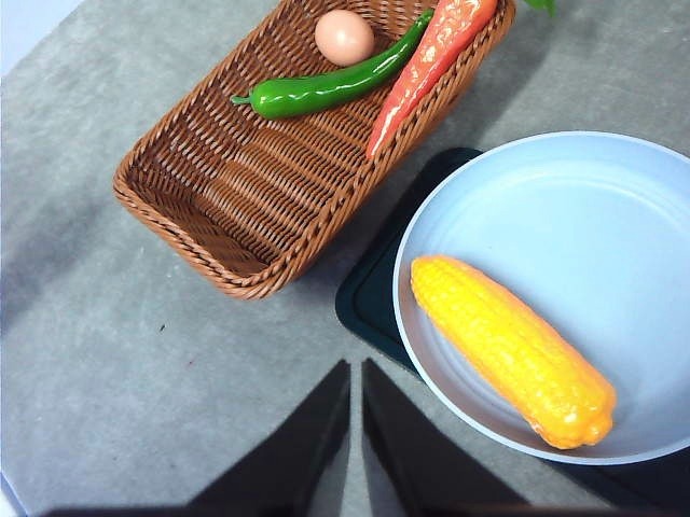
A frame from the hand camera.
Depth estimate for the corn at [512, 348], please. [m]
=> The corn at [512, 348] sits about 0.250 m away.
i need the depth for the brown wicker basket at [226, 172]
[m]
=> Around 0.421 m.
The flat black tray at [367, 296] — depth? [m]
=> Depth: 0.332 m.
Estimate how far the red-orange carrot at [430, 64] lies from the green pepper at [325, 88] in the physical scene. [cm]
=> About 9.7 cm, straight-line.
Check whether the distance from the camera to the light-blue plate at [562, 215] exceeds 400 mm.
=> No.
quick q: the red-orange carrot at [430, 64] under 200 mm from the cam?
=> No.
